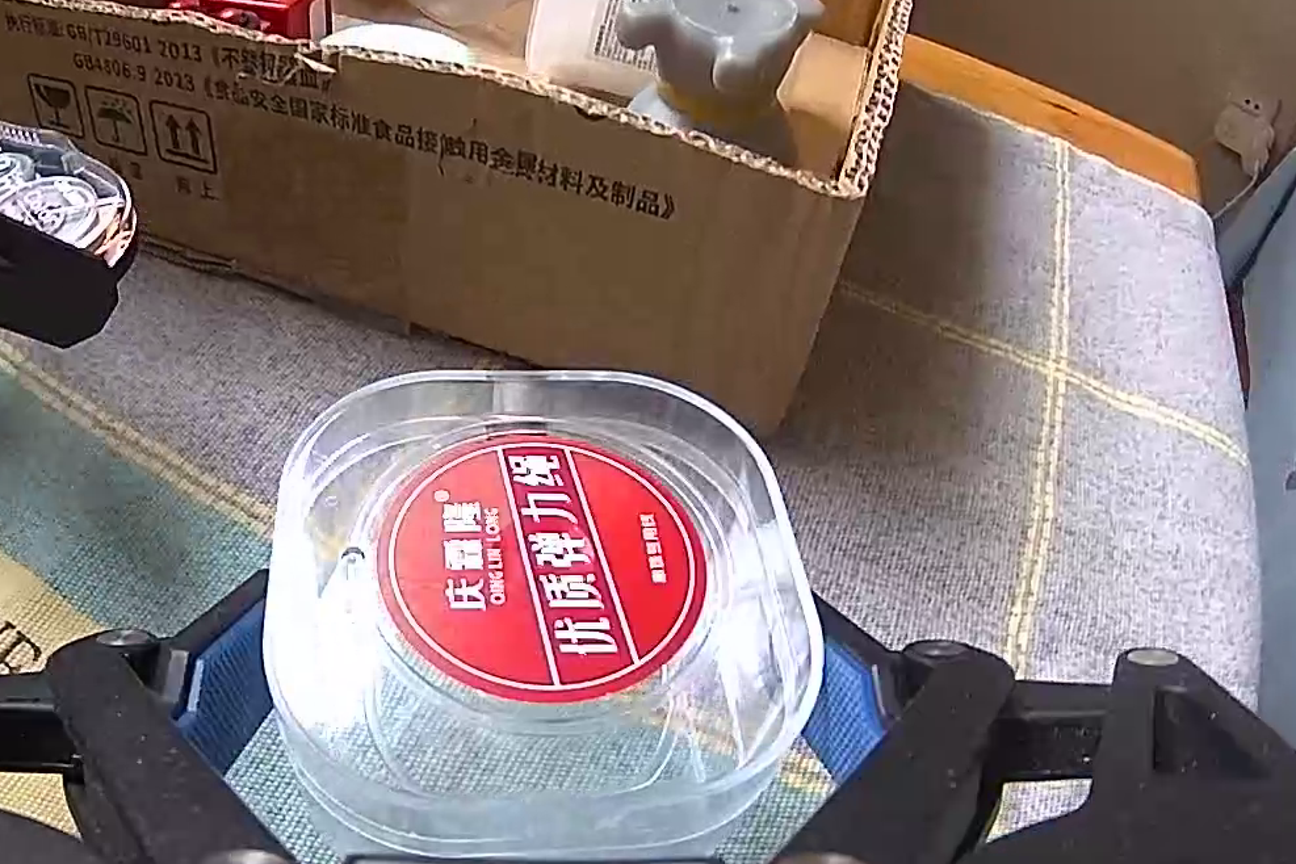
[request] Does the width of the red round label at <541, 566> exceed 6 cm?
[reply] No
[request] Can you tell me whether the red round label at <541, 566> or the cardboard box at <504, 210> is closer to the camera?
[reply] The red round label
